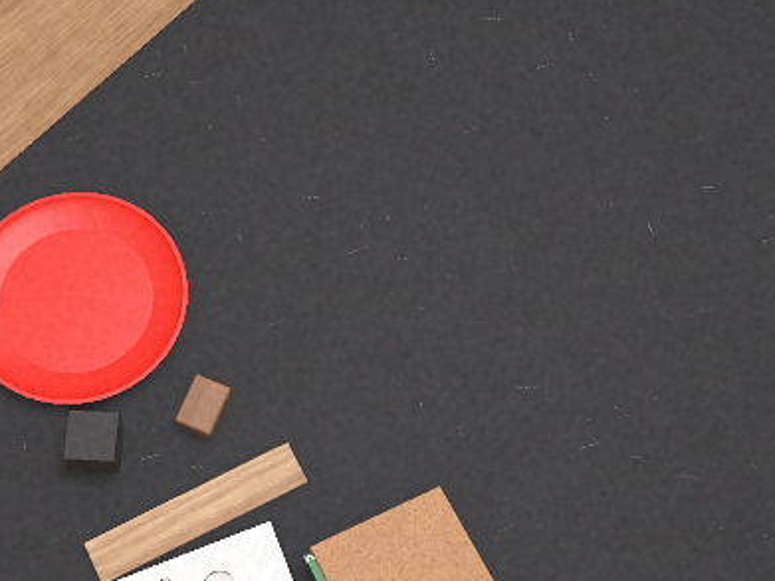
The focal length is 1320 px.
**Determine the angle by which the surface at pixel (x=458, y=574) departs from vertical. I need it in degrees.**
75 deg

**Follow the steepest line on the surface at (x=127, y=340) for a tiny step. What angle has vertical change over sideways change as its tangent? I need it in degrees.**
2 deg

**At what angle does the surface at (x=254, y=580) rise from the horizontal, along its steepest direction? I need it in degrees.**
0 deg

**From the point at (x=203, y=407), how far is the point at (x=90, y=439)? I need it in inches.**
3 inches

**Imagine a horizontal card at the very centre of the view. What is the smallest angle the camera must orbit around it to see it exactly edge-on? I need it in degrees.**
68 deg

